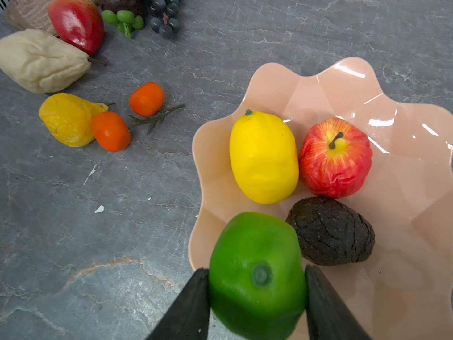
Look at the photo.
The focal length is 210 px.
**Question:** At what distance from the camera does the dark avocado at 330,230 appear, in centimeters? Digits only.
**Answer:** 16.6

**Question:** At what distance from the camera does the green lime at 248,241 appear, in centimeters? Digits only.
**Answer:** 8.3

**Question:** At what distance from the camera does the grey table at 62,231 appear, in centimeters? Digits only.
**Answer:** 22.8

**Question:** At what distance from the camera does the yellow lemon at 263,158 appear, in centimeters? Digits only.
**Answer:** 16.4

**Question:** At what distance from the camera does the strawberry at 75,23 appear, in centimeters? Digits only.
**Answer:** 27.9

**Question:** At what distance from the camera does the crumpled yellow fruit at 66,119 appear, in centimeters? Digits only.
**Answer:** 22.4

